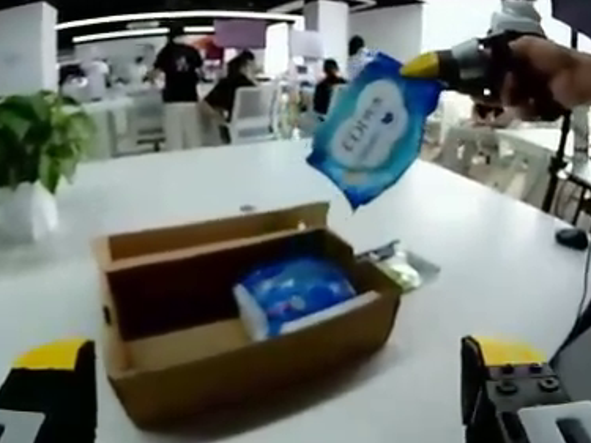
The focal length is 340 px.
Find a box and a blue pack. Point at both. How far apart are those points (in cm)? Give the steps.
Box: at (155, 346), depth ≈ 33.8 cm
Blue pack: at (369, 141), depth ≈ 36.9 cm
Difference across the image ≈ 34.1 cm
Depth difference = 36.9 − 33.8 = 3.1 cm
Distance = √(difference across the image² + depth difference²) = √(34.1² + 3.1²) = 34.2 cm
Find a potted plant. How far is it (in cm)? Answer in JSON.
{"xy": [11, 125], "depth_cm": 39.3}
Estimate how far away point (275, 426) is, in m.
0.254
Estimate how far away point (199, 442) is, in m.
0.232
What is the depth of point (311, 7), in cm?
643.8
